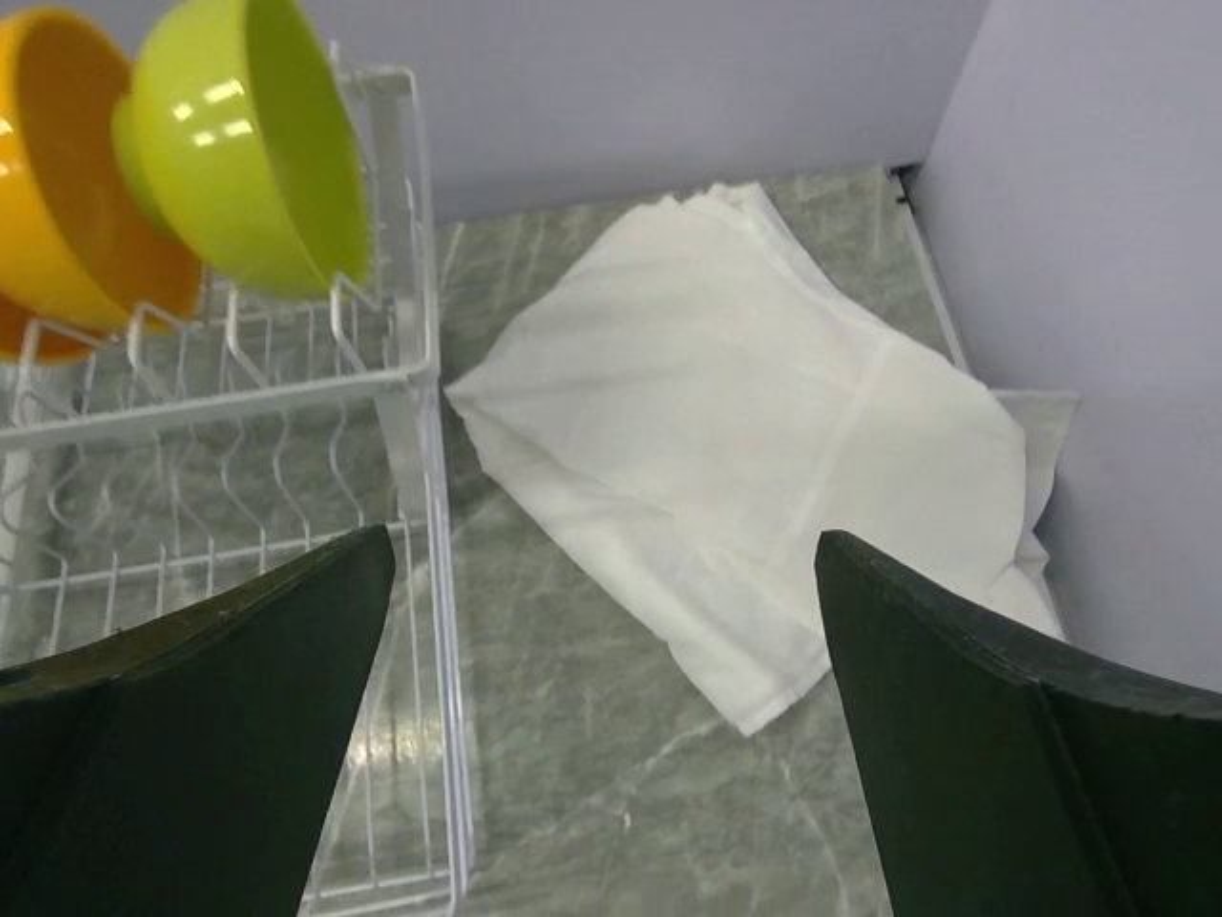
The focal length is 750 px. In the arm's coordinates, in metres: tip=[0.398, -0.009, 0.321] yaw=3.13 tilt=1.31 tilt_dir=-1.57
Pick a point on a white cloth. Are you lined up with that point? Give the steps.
White cloth: pixel (762, 459)
Going straight down, the gripper lands at: (653, 710)
Gap right in the image ≈ 0.069 m
Gap up in the image ≈ 0.144 m
Image right, in the arm's axes = (cos(yaw), sin(yaw)) = (cos(3.13), sin(3.13)) = (-1.000, 0.012)
Image up, in the arm's axes = (-sin(yaw), cos(yaw)) = (-0.012, -1.000)
Move = gap right × image right + gap up × image up = 0.069 × (-1.000, 0.012) + 0.144 × (-0.012, -1.000) = (-0.071, -0.143) m
Target = tip + move = (0.398, -0.009) + (-0.071, -0.143) = (0.327, -0.152) m
Length of the move = √((-0.071)² + (-0.143)²) = 0.160 m
Lined up (within 0.02 m)? 0.160 ≥ 0.02, so no
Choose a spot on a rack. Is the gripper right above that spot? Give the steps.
Rack: pixel (409, 383)
Going straight down, the gripper lands at: (653, 710)
Gap right in the image ≈ -0.085 m
Gap up in the image ≈ 0.099 m
Image right, in the arm's axes = (cos(yaw), sin(yaw)) = (cos(3.13), sin(3.13)) = (-1.000, 0.012)
Image up, in the arm's axes = (-sin(yaw), cos(yaw)) = (-0.012, -1.000)
Move = gap right × image right + gap up × image up = -0.085 × (-1.000, 0.012) + 0.099 × (-0.012, -1.000) = (0.084, -0.100) m
Target = tip + move = (0.398, -0.009) + (0.084, -0.100) = (0.482, -0.109) m
Length of the move = √(0.084² + (-0.100)²) = 0.131 m
Lined up (within 0.02 m)? 0.131 ≥ 0.02, so no
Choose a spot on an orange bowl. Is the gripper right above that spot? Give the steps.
Orange bowl: pixel (67, 170)
Going straight down, the gripper lands at: (653, 710)
Gap right in the image ≈ -0.179 m
Gap up in the image ≈ 0.138 m
Image right, in the arm's axes = (cos(yaw), sin(yaw)) = (cos(3.13), sin(3.13)) = (-1.000, 0.012)
Image up, in the arm's axes = (-sin(yaw), cos(yaw)) = (-0.012, -1.000)
Move = gap right × image right + gap up × image up = -0.179 × (-1.000, 0.012) + 0.138 × (-0.012, -1.000) = (0.177, -0.140) m
Target = tip + move = (0.398, -0.009) + (0.177, -0.140) = (0.575, -0.149) m
Length of the move = √(0.177² + (-0.140)²) = 0.226 m
Lined up (within 0.02 m)? 0.226 ≥ 0.02, so no
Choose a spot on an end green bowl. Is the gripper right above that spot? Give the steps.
End green bowl: pixel (258, 144)
Going straight down, the gripper lands at: (653, 710)
Gap right in the image ≈ -0.108 m
Gap up in the image ≈ 0.134 m
Image right, in the arm's axes = (cos(yaw), sin(yaw)) = (cos(3.13), sin(3.13)) = (-1.000, 0.012)
Image up, in the arm's axes = (-sin(yaw), cos(yaw)) = (-0.012, -1.000)
Move = gap right × image right + gap up × image up = -0.108 × (-1.000, 0.012) + 0.134 × (-0.012, -1.000) = (0.106, -0.135) m
Target = tip + move = (0.398, -0.009) + (0.106, -0.135) = (0.504, -0.144) m
Length of the move = √(0.106² + (-0.135)²) = 0.172 m
Lined up (within 0.02 m)? 0.172 ≥ 0.02, so no
